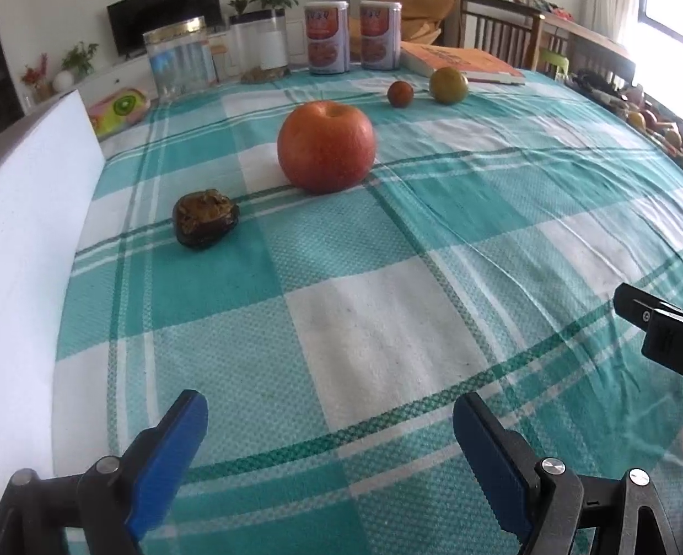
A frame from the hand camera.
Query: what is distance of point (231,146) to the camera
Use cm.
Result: 28.9
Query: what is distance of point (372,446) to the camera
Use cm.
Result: 12.0
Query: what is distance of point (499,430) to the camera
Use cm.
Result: 8.2
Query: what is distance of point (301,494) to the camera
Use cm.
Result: 10.8
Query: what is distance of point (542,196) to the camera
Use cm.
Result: 23.7
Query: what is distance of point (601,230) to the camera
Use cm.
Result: 21.4
